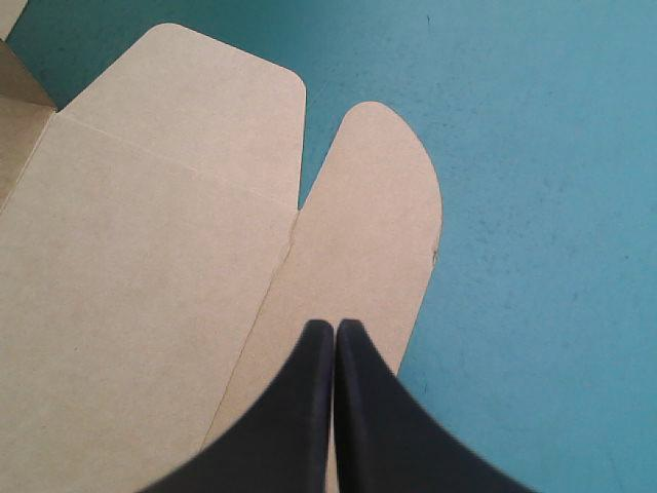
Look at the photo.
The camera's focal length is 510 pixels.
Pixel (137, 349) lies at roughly 33.1 cm from the camera.
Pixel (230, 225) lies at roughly 35.3 cm from the camera.
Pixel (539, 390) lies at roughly 31.9 cm from the camera.
